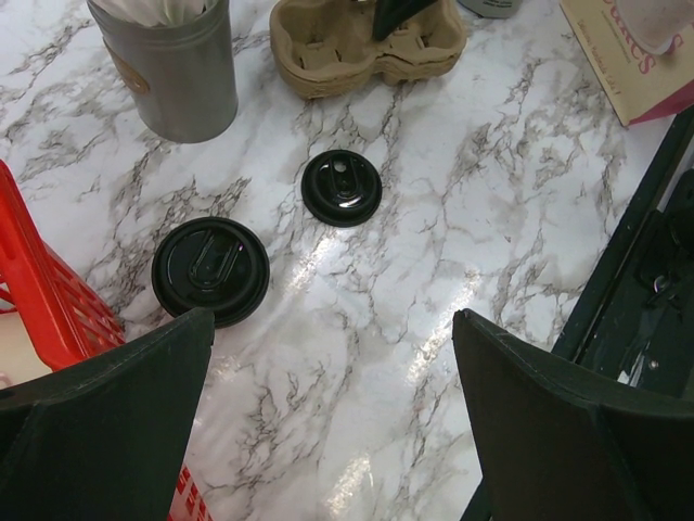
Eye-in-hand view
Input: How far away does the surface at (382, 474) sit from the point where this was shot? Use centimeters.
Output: Close to 40.4 cm.
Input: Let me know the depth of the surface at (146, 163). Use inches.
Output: The depth is 17.2 in.
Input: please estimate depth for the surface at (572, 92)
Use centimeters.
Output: Estimated at 57.8 cm.
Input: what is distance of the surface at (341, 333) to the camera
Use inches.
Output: Approximately 17.0 in.
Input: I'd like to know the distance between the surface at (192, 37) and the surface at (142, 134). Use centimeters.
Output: It comes to 15.7 cm.
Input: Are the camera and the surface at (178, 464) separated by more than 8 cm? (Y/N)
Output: Y
